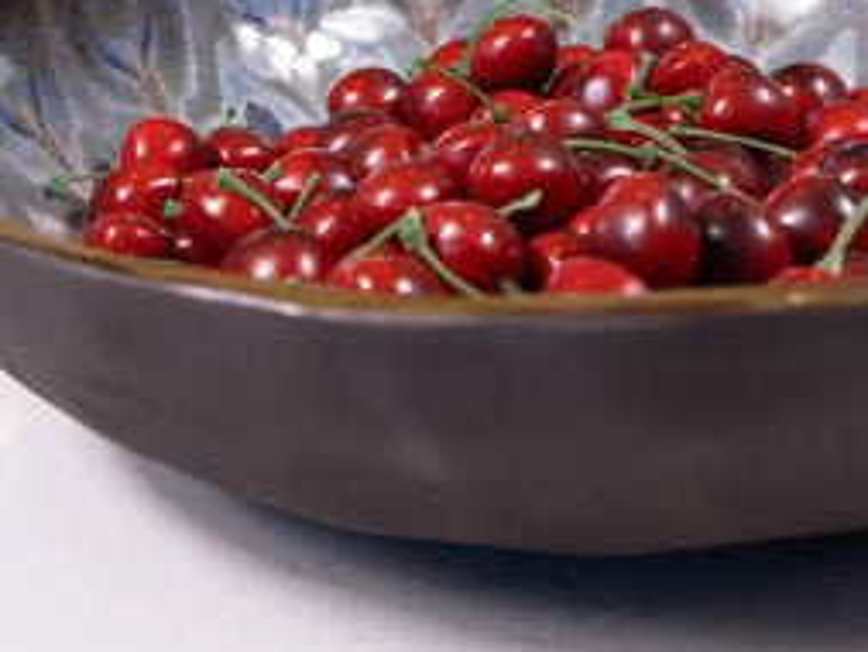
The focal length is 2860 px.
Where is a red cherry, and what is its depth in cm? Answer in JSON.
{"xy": [643, 231], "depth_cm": 60.3}
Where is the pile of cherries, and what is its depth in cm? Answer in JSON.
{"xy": [605, 176], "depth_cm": 66.6}
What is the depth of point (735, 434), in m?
0.549
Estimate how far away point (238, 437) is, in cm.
57.4
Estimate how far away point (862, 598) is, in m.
0.610
